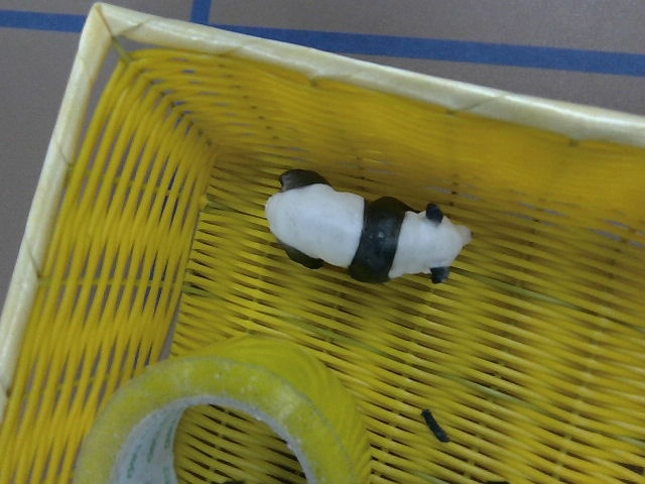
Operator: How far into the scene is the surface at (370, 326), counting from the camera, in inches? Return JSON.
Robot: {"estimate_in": 8.8}
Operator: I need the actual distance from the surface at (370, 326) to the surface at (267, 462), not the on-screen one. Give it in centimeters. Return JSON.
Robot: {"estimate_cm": 8.5}
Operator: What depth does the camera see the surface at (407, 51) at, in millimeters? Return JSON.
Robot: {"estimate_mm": 229}
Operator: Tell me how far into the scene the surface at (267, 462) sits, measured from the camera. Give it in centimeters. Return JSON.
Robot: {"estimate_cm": 23.0}
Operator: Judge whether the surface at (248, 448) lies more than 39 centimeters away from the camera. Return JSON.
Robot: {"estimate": false}
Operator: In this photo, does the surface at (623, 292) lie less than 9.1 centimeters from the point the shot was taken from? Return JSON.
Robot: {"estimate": false}
